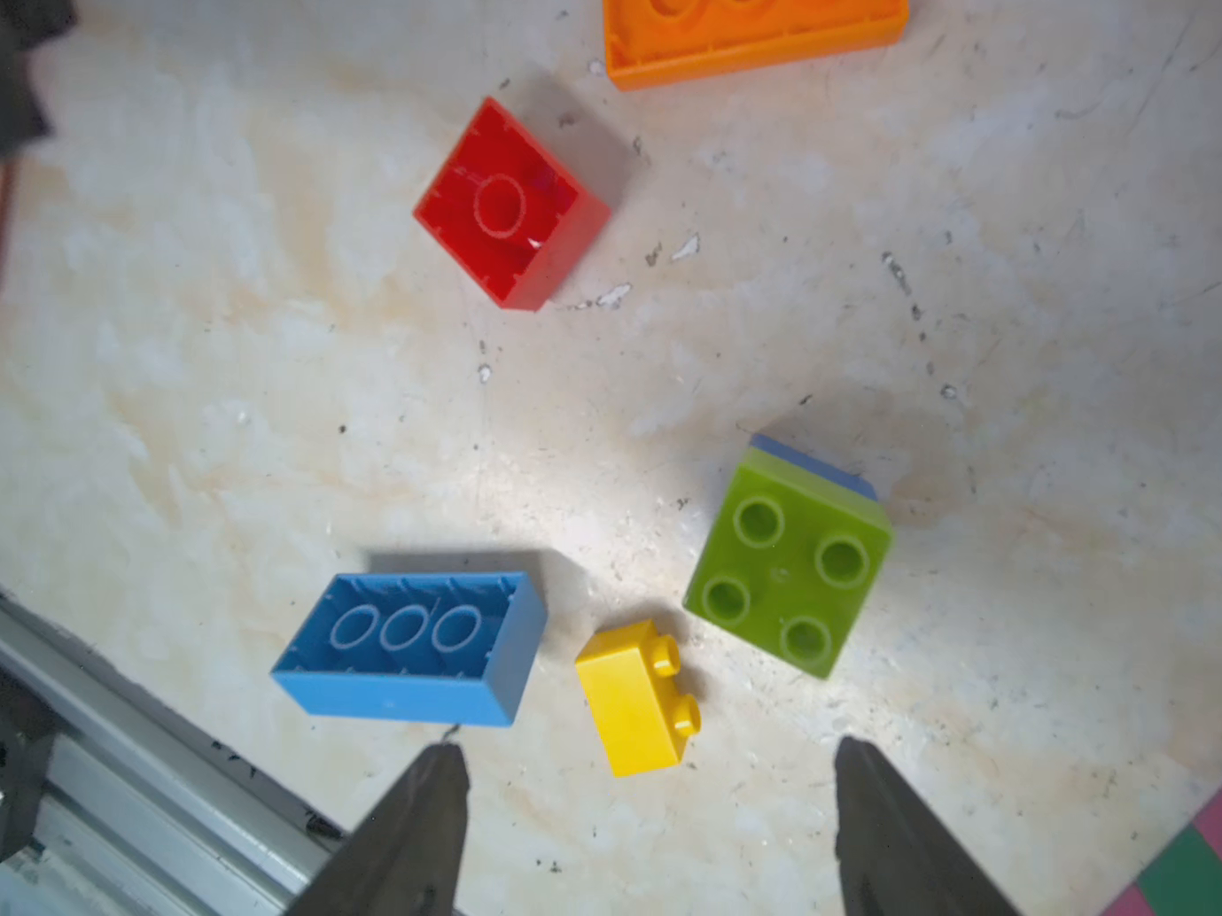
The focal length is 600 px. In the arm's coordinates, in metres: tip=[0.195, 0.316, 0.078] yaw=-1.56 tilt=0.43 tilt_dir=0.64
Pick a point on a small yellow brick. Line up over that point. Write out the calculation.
Small yellow brick: at (640, 697)
Spot straight below the gripper: (721, 591)
Gap right in the picture ≈ -0.018 m
Gap up in the picture ≈ -0.023 m
Picture right, in the arm's axes = (cos(yaw), sin(yaw)) = (cos(-1.56), sin(-1.56)) = (0.011, -1.000)
Picture up, in the arm's axes = (-sin(yaw), cos(yaw)) = (1.000, 0.011)
Move = gap right · picture right + gap up · picture up = -0.018 · (0.011, -1.000) + (-0.023) · (1.000, 0.011) = (-0.023, 0.018) m
Goal = tip + move = (0.195, 0.316) + (-0.023, 0.018) = (0.172, 0.334) m
Distance to move = √((-0.023)² + 0.018²) = 0.029 m
Lined up before moving (within 0.02 m)? 0.029 ≥ 0.02, so no
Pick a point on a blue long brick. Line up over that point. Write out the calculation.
Blue long brick: at (410, 644)
Spot straight below the gripper: (721, 591)
Gap right in the picture ≈ -0.077 m
Gap up in the picture ≈ -0.012 m
Picture right, in the arm's axes = (cos(yaw), sin(yaw)) = (cos(-1.56), sin(-1.56)) = (0.011, -1.000)
Picture up, in the arm's axes = (-sin(yaw), cos(yaw)) = (1.000, 0.011)
Move = gap right · picture right + gap up · picture up = -0.077 · (0.011, -1.000) + (-0.012) · (1.000, 0.011) = (-0.013, 0.077) m
Goal = tip + move = (0.195, 0.316) + (-0.013, 0.077) = (0.182, 0.393) m
Distance to move = √((-0.013)² + 0.077²) = 0.078 m
Lined up before moving (within 0.02 m)? 0.078 ≥ 0.02, so no
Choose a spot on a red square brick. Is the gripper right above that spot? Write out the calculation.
Red square brick: at (512, 203)
Spot straight below the gripper: (721, 591)
Gap right in the picture ≈ -0.048 m
Gap up in the picture ≈ 0.091 m
Picture right, in the arm's axes = (cos(yaw), sin(yaw)) = (cos(-1.56), sin(-1.56)) = (0.011, -1.000)
Picture up, in the arm's axes = (-sin(yaw), cos(yaw)) = (1.000, 0.011)
Move = gap right · picture right + gap up · picture up = -0.048 · (0.011, -1.000) + 0.091 · (1.000, 0.011) = (0.090, 0.049) m
Goal = tip + move = (0.195, 0.316) + (0.090, 0.049) = (0.285, 0.365) m
Distance to move = √(0.090² + 0.049²) = 0.102 m
Lined up (within 0.02 m)? 0.102 ≥ 0.02, so no
